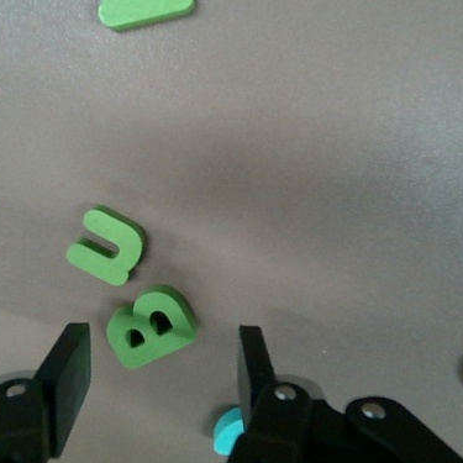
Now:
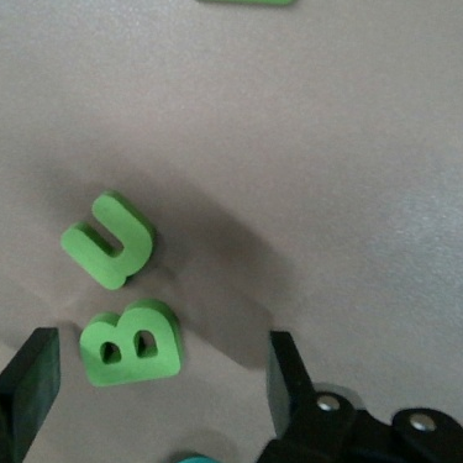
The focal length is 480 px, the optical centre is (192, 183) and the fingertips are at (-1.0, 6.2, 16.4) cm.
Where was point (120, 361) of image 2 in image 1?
[144, 342]
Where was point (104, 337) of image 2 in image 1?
[125, 326]
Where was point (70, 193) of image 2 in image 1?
[64, 216]
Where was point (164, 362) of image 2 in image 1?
[181, 334]
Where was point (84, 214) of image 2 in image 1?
[80, 230]
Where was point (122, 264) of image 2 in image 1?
[122, 262]
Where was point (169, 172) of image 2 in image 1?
[138, 176]
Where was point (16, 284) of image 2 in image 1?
[43, 301]
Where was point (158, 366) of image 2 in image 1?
[177, 338]
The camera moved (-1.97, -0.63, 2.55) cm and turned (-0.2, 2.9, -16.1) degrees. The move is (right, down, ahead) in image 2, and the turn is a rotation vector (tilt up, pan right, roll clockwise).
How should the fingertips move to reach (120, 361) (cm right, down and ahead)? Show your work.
Same point in image 1: (144, 342)
Lens distortion: small
Without the rotation = (144, 342) rotated by (0.2, -2.9, 16.1) degrees = (77, 318)
Shift in x = 77 - 120 = -43 px
Pixels from centre = 77 - 192 = -115 px
Depth = (focal length * move right - pixels from centre * move ahead) / shift = (480 * (-1.97) - (-115) * 2.55) / (-43) = (-945.6 - (-293.25)) / (-43) = -652.35 / (-43) = 15.2 cm
Right of the camera = (x - centre x) * depth / focal length = (120 - 192) * 15.2 / 480 = -2.3 cm
Down from the camera = (y - centre y) * depth / focal length = (361 - 183) * 15.2 / 480 = 5.6 cm
Offset = (right, down, depth) - fingertips = (-2.3, 5.6, 15.2) - (-1.0, 6.2, 16.4) = (-1.3, -0.6, -1.2) cm
Between the fingers? yes
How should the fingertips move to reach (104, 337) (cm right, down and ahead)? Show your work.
Same point in image 1: (125, 326)
Lens distortion: small
Without the rotation = (125, 326) rotated by (0.2, -2.9, 16.1) degrees = (63, 298)
Shift in x = 63 - 104 = -41 px
Pixels from centre = 63 - 192 = -129 px
Depth = (focal length * move right - pixels from centre * move ahead) / shift = (480 * (-1.97) - (-129) * 2.55) / (-41) = (-945.6 - (-328.95)) / (-41) = -616.65 / (-41) = 15.0 cm
Right of the camera = (x - centre x) * depth / focal length = (104 - 192) * 15.0 / 480 = -2.8 cm
Down from the camera = (y - centre y) * depth / focal length = (337 - 183) * 15.0 / 480 = 4.8 cm
Offset = (right, down, depth) - fingertips = (-2.8, 4.8, 15.0) - (-1.0, 6.2, 16.4) = (-1.8, -1.4, -1.4) cm
Between the fingers? maybe
